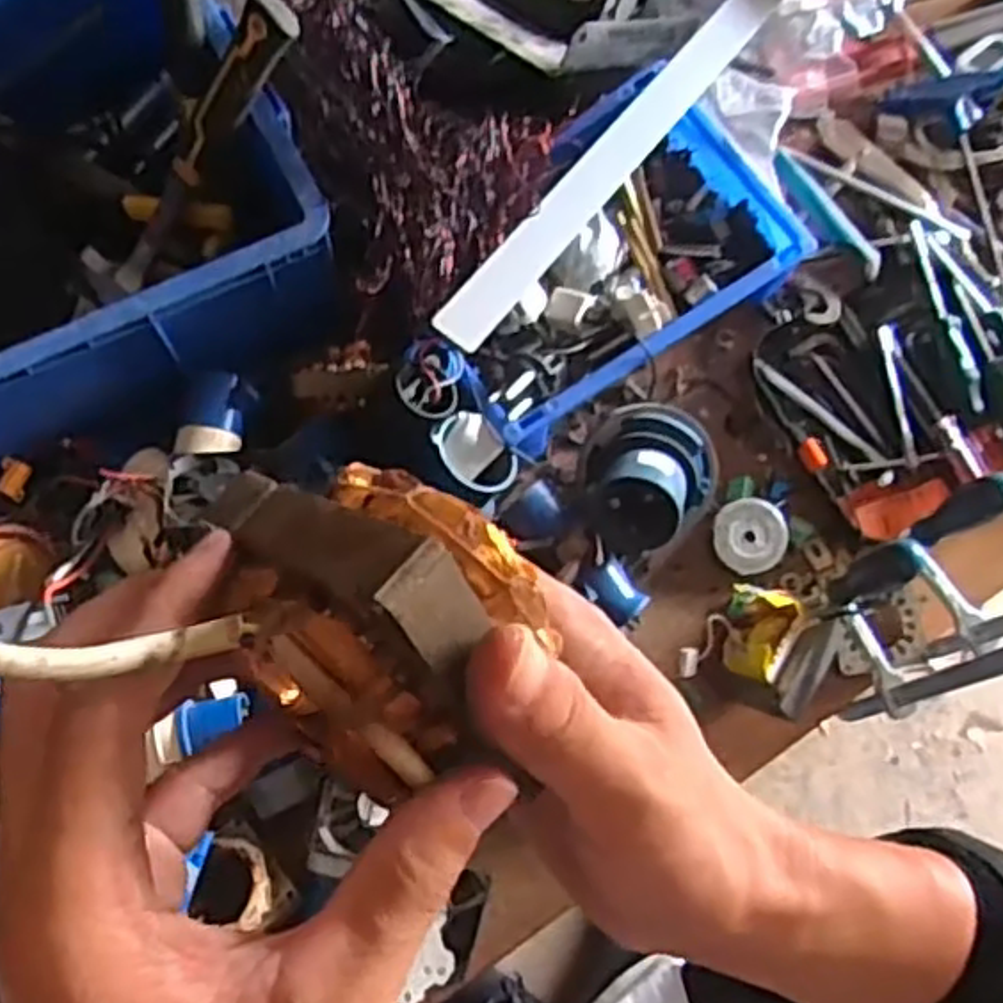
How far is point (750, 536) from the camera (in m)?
0.845
